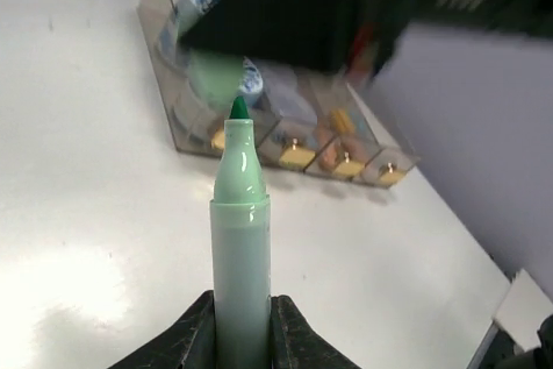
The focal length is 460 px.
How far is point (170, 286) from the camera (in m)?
0.335
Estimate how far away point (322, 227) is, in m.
0.479
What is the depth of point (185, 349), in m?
0.096
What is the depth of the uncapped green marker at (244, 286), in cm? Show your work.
Actual size ≈ 1.5 cm
Edges: (214, 286), (270, 286)
Apparent size = 270 − 214 = 56 px
Depth = focal length × actual size ÷ apparent size = 460 × 1.5 ÷ 56 = 12.3 cm
